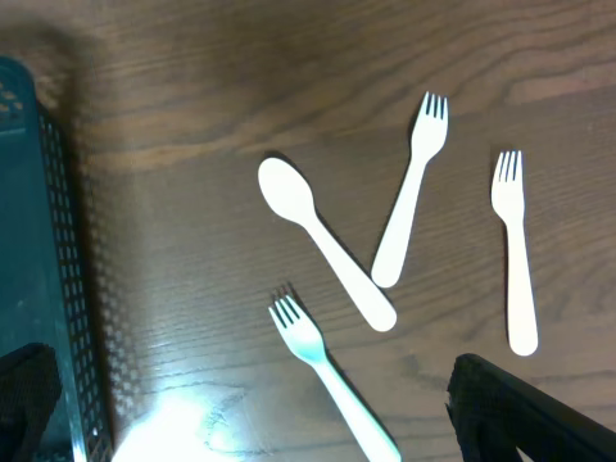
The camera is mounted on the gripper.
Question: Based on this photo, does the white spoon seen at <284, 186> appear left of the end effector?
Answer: nope

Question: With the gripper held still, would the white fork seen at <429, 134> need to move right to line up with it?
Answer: nope

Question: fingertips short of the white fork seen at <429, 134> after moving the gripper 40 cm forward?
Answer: nope

